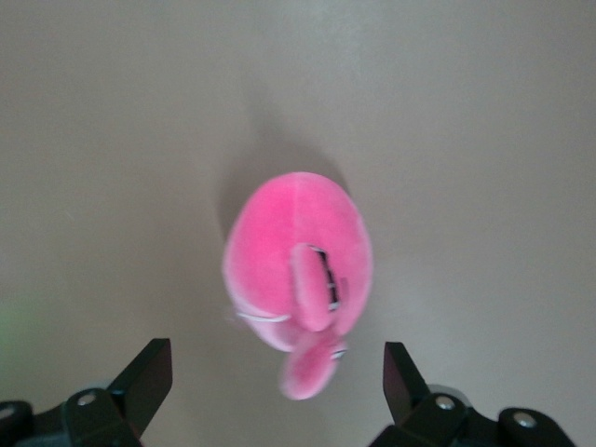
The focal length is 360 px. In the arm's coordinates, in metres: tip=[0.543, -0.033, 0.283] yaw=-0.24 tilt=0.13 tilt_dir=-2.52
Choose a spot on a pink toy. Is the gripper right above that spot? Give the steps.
Pink toy: at (299, 253)
Where the gripper would land: (295, 296)
Error right in the image ≈ 0.003 m
Error up in the image ≈ 0.027 m
Image right, in the arm's axes = (cos(yaw), sin(yaw)) = (cos(-0.24), sin(-0.24)) = (0.971, -0.238)
Image up, in the arm's axes = (-sin(yaw), cos(yaw)) = (0.238, 0.971)
Move = error right × image right + error up × image up = 0.003 × (0.971, -0.238) + 0.027 × (0.238, 0.971) = (0.009, 0.026) m
Target = tip + move = (0.543, -0.033) + (0.009, 0.026) = (0.552, -0.007) m
Distance to move = √(0.009² + 0.026²) = 0.028 m
Lined up (within 0.02 m)? 0.028 ≥ 0.02, so no
